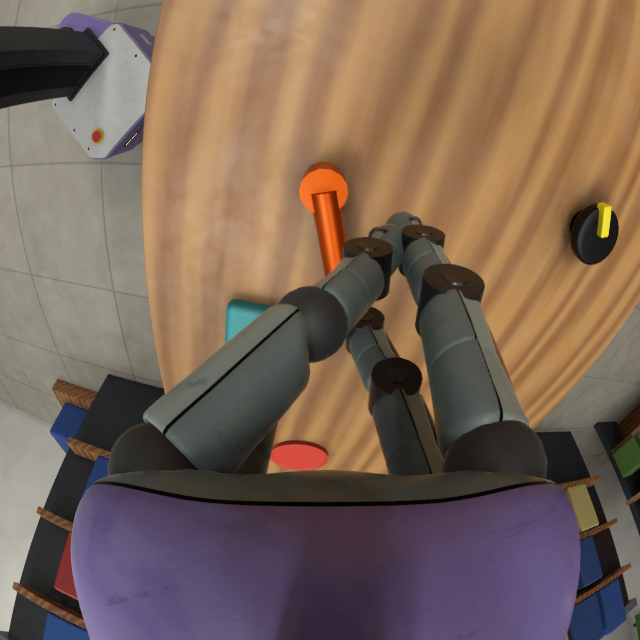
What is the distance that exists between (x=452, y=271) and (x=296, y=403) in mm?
382

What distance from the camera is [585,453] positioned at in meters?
2.449

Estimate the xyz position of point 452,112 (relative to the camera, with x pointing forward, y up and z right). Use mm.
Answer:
(206, 172, 110)

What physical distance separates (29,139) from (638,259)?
1869 mm

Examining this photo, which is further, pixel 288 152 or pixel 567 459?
pixel 567 459

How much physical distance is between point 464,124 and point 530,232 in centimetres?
13.3

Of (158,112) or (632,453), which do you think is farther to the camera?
(632,453)

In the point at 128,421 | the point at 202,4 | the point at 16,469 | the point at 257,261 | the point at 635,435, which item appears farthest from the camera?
the point at 16,469

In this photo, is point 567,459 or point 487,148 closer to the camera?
point 487,148

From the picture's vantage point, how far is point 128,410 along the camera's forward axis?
58.41 inches

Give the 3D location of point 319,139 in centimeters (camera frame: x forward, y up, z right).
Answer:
(22.8, 14.6, 0.0)

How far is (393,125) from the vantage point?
0.218m

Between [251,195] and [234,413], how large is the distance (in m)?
0.246

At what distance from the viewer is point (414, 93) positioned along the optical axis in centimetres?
20.0

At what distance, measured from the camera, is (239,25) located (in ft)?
0.541

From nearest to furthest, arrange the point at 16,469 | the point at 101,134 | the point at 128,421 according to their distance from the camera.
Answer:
the point at 101,134 → the point at 128,421 → the point at 16,469

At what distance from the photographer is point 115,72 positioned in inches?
20.78

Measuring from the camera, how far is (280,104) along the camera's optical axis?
21.0 cm

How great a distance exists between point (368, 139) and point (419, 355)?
0.254 metres

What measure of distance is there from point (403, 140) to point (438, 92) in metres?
0.053

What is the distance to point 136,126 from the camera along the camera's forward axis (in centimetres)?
65.1

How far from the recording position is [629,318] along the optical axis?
51.05 inches

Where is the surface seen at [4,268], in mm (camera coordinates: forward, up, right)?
(1147, 295, -1805)
